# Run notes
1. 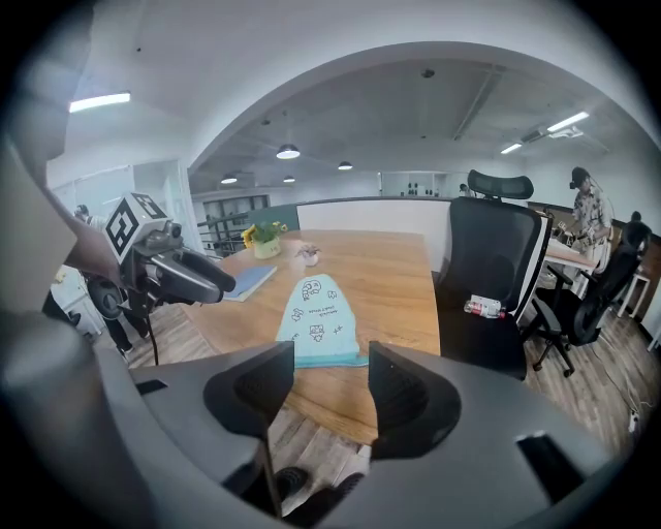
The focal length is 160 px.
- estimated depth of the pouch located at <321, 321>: 25.5 cm
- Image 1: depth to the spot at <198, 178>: 348.8 cm
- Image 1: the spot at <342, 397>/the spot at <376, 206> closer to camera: the spot at <342, 397>
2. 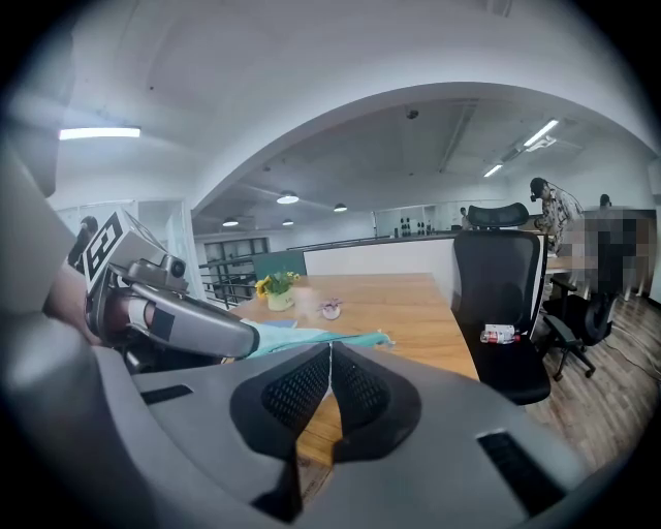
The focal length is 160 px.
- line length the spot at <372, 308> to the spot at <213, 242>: 574.1 cm
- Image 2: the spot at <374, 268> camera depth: 106.0 cm
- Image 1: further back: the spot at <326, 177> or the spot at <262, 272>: the spot at <326, 177>
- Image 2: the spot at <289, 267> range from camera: 140.5 cm
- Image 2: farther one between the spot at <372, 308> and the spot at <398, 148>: the spot at <398, 148>
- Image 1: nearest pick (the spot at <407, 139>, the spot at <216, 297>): the spot at <216, 297>
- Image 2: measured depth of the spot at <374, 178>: 464.5 cm
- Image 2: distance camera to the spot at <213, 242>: 449.5 cm
